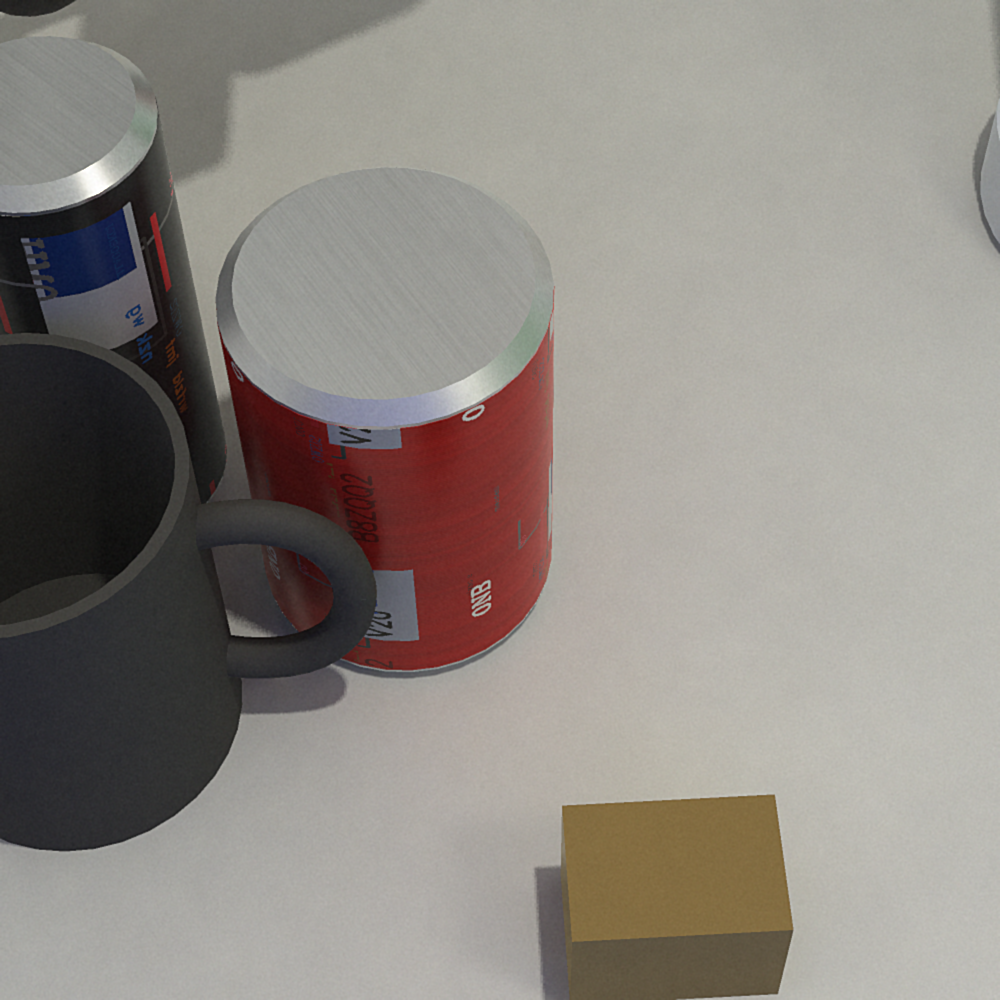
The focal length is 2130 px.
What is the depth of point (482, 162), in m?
0.63
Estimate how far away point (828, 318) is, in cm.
59.6
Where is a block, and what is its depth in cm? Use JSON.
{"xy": [674, 899], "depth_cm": 45.8}
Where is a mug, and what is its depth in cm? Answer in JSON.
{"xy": [154, 637], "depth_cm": 45.4}
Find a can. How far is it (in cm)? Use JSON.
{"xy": [100, 226], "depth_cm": 45.8}
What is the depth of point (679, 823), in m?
0.47
